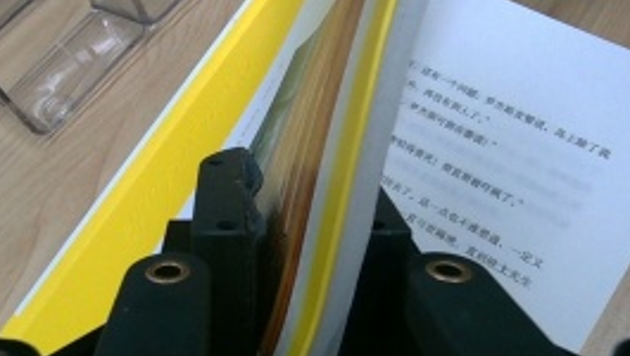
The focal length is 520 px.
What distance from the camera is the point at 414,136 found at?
0.18 m

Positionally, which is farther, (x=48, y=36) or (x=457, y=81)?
(x=48, y=36)

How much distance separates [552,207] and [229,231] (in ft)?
0.41

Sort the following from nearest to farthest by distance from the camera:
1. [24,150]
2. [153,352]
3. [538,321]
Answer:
[153,352]
[538,321]
[24,150]

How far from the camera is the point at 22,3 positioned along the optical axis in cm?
30.0

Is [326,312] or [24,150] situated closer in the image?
[326,312]

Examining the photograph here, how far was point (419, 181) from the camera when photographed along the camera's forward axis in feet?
0.58

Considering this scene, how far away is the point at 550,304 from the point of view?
0.16 meters

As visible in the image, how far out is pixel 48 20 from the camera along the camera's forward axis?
0.29 meters

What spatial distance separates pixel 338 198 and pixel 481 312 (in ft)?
0.08

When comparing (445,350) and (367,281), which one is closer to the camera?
(445,350)

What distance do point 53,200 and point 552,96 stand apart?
197 mm

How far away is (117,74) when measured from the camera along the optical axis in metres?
0.25

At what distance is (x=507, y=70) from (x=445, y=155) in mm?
37

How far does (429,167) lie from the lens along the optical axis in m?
0.18

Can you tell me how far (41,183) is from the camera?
0.715ft

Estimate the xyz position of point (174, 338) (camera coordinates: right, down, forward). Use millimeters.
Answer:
(-17, 20, 60)

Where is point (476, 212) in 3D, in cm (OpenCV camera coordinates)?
(5.1, 1.1, 17.3)

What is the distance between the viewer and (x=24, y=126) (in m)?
0.24

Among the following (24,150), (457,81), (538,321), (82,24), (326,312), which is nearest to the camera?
(326,312)

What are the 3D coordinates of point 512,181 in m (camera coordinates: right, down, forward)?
(0.062, 0.001, 0.175)

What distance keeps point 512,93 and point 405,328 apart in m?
0.12

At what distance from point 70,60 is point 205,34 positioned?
7.3 cm
